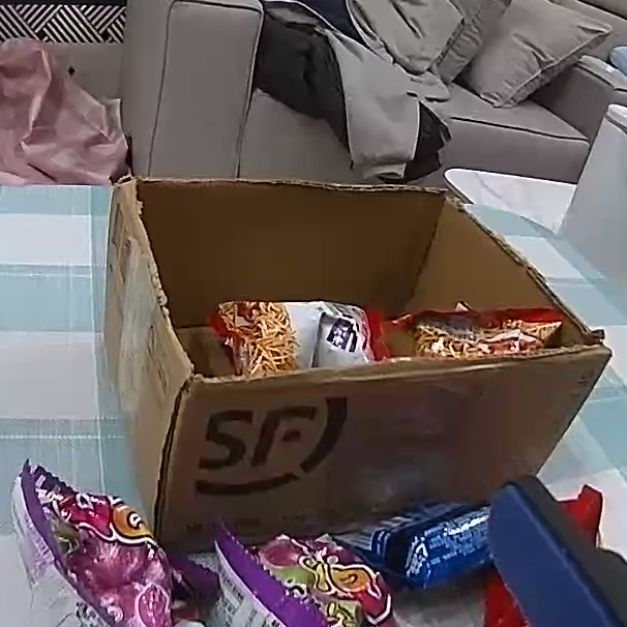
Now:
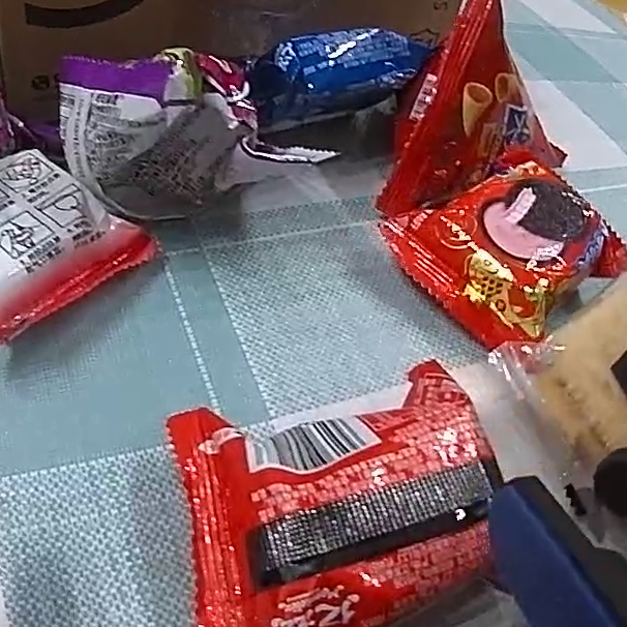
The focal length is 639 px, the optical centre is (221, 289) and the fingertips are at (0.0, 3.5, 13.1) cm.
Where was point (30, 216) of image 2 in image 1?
out of view
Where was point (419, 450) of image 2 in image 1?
out of view
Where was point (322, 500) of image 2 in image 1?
out of view
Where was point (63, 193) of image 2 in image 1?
out of view
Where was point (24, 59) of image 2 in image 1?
[184, 512]
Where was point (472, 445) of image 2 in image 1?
out of view
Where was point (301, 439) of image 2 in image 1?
out of view
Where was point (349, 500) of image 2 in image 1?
out of view
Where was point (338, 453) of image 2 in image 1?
out of view
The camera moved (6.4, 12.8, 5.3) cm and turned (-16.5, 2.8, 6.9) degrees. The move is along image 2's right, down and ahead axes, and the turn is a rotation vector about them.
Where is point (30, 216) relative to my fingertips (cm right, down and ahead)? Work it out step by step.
Same point in image 1: out of view, so can't triangulate
Depth by eye ≈ 21.5 cm
Right of the camera ≈ -6.7 cm
Down from the camera ≈ -2.6 cm
Offset = (right, down, depth) - fingertips = (-6.7, -2.6, 21.5) - (0.0, 3.5, 13.1) = (-6.7, -6.1, 8.4) cm
Between the fingers? no
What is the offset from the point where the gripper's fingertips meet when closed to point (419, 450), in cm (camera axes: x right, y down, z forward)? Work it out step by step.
Same point in image 1: out of view, so can't triangulate
Depth by eye ≈ 16.0 cm
Right of the camera ≈ 5.3 cm
Down from the camera ≈ 4.3 cm
Offset = (right, down, depth) - fingertips = (5.3, 4.3, 16.0) - (0.0, 3.5, 13.1) = (5.3, 0.8, 2.9) cm
Between the fingers? no
